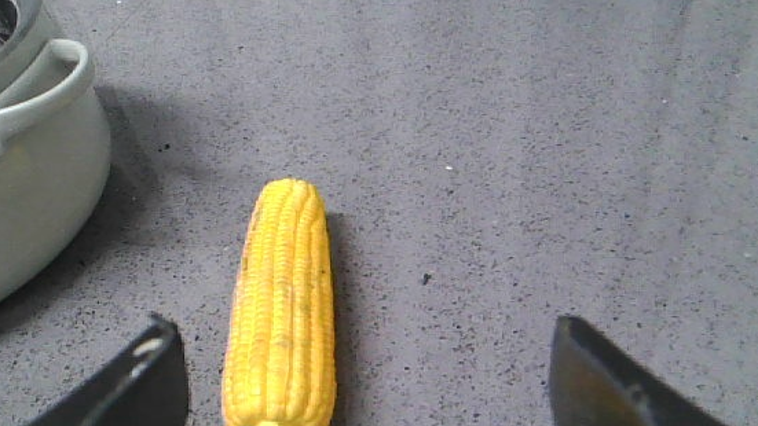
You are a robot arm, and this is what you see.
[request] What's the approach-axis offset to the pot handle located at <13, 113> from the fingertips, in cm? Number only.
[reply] 21.2
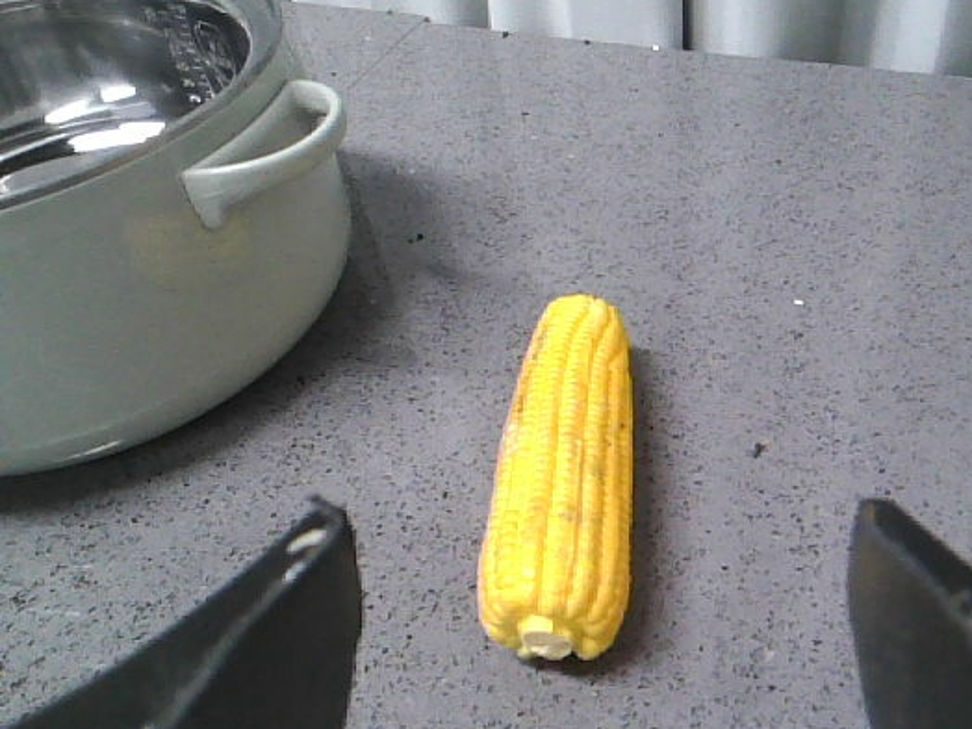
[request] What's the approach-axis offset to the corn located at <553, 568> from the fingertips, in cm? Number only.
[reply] 14.0
